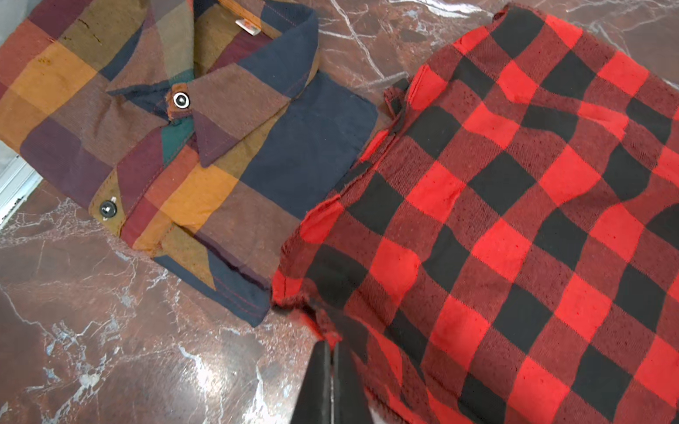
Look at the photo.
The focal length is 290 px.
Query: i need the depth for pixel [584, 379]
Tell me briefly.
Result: 9.8 inches.
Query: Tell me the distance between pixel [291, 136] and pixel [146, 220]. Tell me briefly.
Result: roughly 5.0 inches
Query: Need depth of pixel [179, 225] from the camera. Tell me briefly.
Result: Approximately 8.8 inches.
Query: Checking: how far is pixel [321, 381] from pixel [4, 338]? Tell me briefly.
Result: My estimate is 11.8 inches.
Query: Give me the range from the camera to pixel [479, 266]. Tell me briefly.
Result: Approximately 10.2 inches.
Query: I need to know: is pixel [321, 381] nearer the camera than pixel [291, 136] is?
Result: yes
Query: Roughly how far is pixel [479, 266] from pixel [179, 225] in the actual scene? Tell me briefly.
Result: About 9.7 inches.
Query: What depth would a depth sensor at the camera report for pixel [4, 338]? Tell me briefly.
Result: Somewhere near 9.0 inches.
